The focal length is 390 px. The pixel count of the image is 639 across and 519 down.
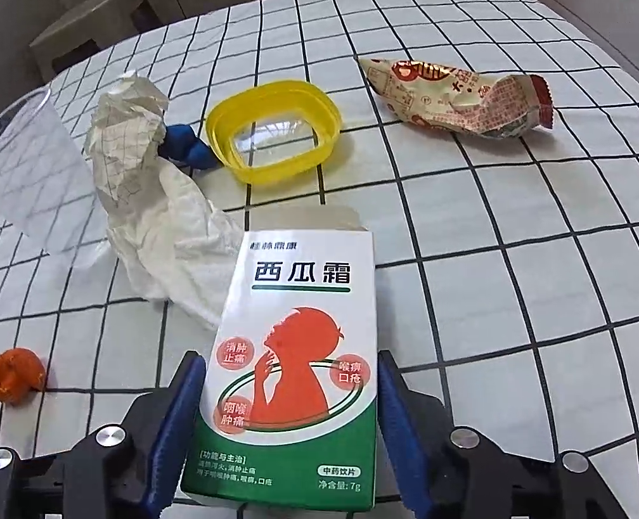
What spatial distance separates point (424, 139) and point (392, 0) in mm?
229

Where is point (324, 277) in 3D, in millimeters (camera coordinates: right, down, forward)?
(2, 6, 128)

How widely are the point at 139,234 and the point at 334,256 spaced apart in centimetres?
10.0

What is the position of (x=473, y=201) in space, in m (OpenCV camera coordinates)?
(0.074, -0.028, 0.175)

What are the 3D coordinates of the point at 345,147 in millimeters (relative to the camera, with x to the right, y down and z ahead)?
(15, -62, 211)

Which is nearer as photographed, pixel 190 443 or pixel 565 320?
pixel 190 443

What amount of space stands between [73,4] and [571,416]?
139.2 centimetres

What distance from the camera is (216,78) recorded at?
0.946ft

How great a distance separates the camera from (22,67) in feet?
2.261

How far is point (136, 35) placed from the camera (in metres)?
0.749

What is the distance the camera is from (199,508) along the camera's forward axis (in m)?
0.120

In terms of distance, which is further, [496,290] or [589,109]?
[589,109]

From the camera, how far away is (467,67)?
0.239 metres

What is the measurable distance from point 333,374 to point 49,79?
1.052m

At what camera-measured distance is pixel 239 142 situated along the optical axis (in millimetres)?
229

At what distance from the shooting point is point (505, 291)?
0.148 meters

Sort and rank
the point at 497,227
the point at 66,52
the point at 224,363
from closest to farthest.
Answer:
the point at 224,363, the point at 497,227, the point at 66,52

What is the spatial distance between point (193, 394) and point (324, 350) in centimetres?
3.9

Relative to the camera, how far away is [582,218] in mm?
158

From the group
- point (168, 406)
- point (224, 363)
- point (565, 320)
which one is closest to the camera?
point (168, 406)

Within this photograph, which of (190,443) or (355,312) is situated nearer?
(190,443)

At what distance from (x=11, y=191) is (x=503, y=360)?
0.231m

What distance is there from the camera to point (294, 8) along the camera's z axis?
13.71 inches
